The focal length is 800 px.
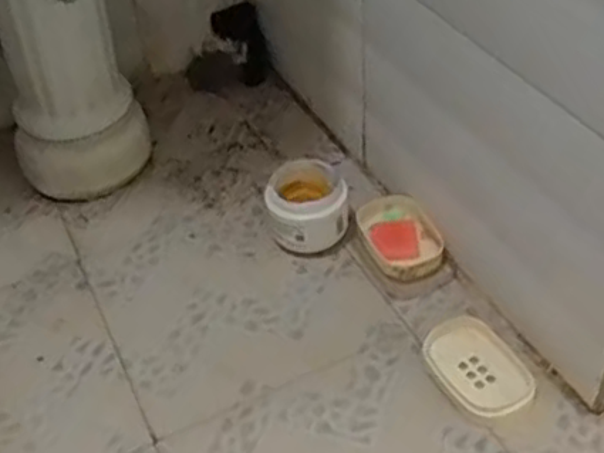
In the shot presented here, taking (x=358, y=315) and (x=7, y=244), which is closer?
(x=358, y=315)

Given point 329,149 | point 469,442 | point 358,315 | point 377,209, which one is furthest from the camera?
point 329,149

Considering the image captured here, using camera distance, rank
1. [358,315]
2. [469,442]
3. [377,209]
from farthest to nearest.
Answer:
[377,209] → [358,315] → [469,442]

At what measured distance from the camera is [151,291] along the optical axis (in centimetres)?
97.7

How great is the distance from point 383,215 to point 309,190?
0.352ft

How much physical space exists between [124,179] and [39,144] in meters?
0.13

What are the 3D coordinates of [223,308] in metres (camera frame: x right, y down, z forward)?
(-0.093, 0.098, 0.944)

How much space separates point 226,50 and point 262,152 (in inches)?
9.78

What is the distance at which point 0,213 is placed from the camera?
110.6 centimetres

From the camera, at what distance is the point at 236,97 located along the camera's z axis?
1305 mm

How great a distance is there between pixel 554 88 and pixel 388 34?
0.988 ft

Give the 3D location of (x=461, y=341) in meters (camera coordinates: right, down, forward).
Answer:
(0.173, 0.125, 0.868)

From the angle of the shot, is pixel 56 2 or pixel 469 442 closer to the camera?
pixel 469 442

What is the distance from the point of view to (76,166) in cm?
112.1

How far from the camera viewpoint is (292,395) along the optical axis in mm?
855

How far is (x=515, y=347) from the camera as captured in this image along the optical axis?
2.914 ft

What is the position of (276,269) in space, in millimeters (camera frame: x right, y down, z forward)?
(-32, 53, 992)

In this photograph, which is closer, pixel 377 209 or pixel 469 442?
pixel 469 442

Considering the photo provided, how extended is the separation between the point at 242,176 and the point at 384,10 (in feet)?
1.11

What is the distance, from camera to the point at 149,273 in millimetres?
1003

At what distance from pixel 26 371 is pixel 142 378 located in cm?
13.6

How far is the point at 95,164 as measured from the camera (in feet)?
3.70

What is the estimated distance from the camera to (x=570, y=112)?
26.38 inches
